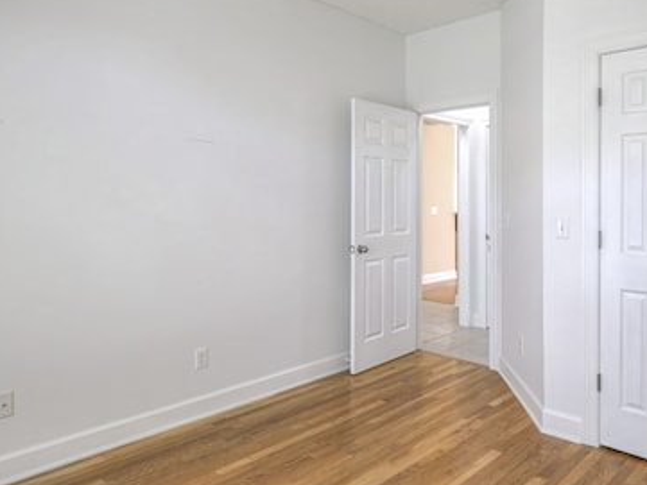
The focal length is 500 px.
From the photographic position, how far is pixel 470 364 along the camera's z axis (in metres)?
4.05

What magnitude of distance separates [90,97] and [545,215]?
2.58m

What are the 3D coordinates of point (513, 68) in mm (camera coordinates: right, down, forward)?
(1340, -1228, 3295)

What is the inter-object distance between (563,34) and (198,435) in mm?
3089

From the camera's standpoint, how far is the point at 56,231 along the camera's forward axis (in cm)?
285

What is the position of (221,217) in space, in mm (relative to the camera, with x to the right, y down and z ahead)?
(-628, -176, 3418)

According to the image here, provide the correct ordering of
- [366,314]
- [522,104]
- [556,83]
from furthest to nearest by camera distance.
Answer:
1. [366,314]
2. [522,104]
3. [556,83]

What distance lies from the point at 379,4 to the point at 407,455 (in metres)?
3.10

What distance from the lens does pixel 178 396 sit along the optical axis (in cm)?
333

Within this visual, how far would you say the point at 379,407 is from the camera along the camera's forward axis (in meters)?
3.36

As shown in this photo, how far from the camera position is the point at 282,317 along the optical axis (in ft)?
12.4

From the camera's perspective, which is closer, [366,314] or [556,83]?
[556,83]

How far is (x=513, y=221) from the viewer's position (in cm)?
340

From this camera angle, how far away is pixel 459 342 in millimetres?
4681

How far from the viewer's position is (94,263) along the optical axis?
2.97 meters

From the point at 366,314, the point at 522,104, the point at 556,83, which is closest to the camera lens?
the point at 556,83

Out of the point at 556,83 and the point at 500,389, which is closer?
the point at 556,83

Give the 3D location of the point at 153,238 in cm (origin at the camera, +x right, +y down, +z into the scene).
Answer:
(-95, -4, 316)

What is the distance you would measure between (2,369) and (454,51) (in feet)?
11.8

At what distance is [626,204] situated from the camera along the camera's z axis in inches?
93.5

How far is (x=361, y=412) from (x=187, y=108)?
218 centimetres

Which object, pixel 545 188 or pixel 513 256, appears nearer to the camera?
pixel 545 188

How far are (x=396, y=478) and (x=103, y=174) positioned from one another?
86.5 inches
